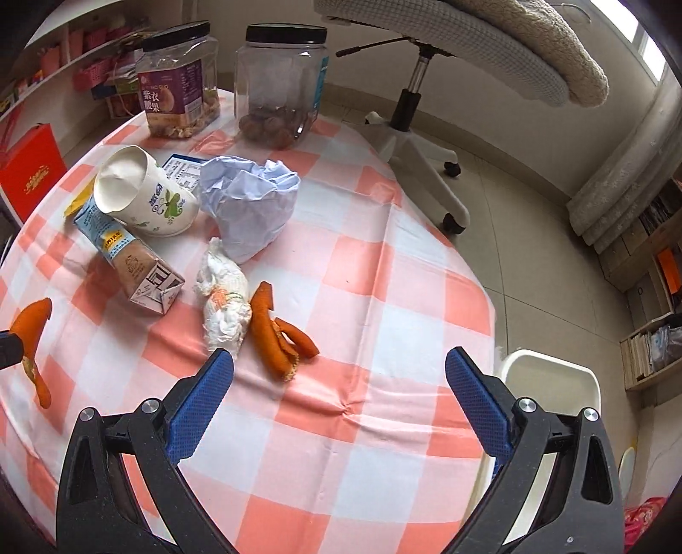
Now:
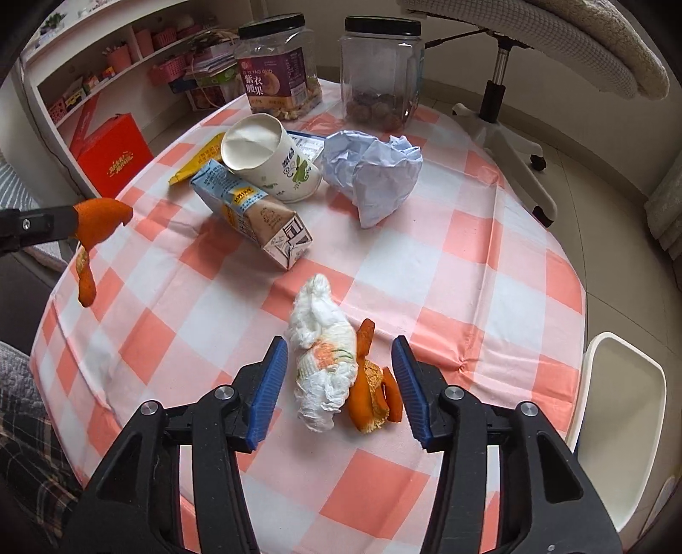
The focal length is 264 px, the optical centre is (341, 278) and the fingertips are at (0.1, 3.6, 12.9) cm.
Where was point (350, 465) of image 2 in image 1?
[248, 509]
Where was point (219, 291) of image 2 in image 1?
[105, 338]
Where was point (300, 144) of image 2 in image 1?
[183, 170]
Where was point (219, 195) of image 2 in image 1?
[94, 239]
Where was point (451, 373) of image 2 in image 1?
[333, 418]
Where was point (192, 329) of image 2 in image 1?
[87, 378]
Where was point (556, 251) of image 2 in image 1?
[459, 270]
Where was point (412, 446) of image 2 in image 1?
[304, 490]
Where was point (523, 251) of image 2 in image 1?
[418, 275]
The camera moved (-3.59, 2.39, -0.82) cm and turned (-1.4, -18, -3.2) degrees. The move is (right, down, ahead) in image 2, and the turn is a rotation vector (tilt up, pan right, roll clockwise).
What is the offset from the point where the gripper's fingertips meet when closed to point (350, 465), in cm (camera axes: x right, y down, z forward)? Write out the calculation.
Match in image 1: (248, 509)
Lens distortion: too large to triangulate
Depth ≈ 13.7 cm
Right of the camera ≈ 0.6 cm
Down from the camera ≈ 11.9 cm
From the fingertips = (right, down, depth) − fingertips = (0.6, 11.9, 13.7) − (0.1, 3.6, 12.9) = (0.5, 8.3, 0.8) cm
Would the fingertips close on that exact spot? no
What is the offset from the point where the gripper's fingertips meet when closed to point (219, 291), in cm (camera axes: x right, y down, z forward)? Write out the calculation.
Match in image 1: (105, 338)
Lens distortion: too large to triangulate
Depth ≈ 20.4 cm
Right of the camera ≈ -10.2 cm
Down from the camera ≈ 1.1 cm
From the fingertips = (right, down, depth) − fingertips = (-10.2, 1.1, 20.4) − (0.1, 3.6, 12.9) = (-10.3, -2.5, 7.5) cm
Would the fingertips close on that exact spot? no
